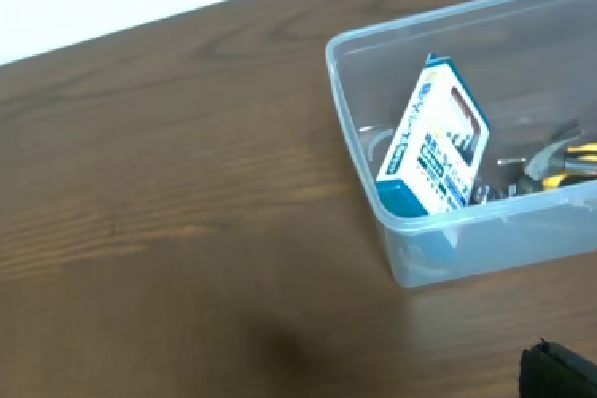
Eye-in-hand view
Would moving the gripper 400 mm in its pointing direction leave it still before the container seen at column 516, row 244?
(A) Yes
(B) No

B

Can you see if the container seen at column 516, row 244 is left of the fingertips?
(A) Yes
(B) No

B

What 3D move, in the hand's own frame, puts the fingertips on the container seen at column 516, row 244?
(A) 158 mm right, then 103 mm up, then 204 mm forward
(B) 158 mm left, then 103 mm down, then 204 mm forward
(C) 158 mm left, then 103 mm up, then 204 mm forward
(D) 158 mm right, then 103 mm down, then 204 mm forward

D

